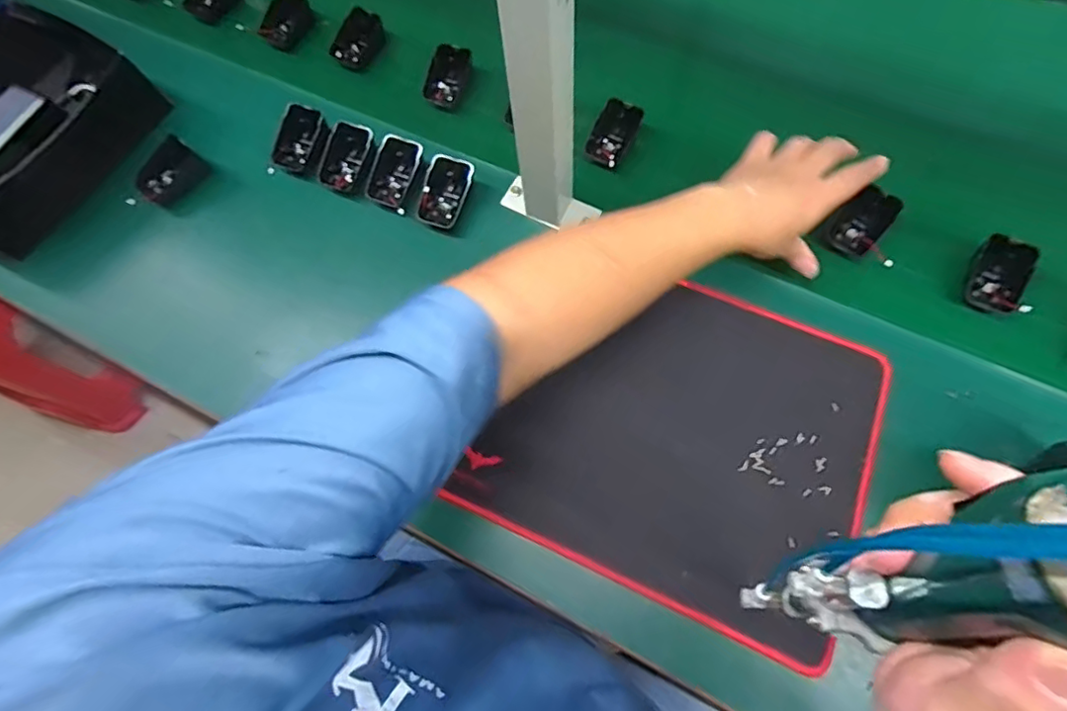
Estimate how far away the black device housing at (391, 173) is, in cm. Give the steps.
Edges: (405, 139), (382, 207)
True size ≈ 7.7 cm
Size in pixels = sqrt((405 - 382)^2 + (207 - 139)^2) = 72 px
Focal length ≈ 580 px
Depth = focal length * true size / size in pixels = 580 * 7.7 / 72 = 62.0 cm
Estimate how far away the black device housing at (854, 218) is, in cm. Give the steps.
Edges: (883, 190), (835, 254)
True size ≈ 7.7 cm
Size in pixels = sqrt((883 - 835)^2 + (254 - 190)^2) = 80 px
Depth = focal length * true size / size in pixels = 580 * 7.7 / 80 = 55.8 cm
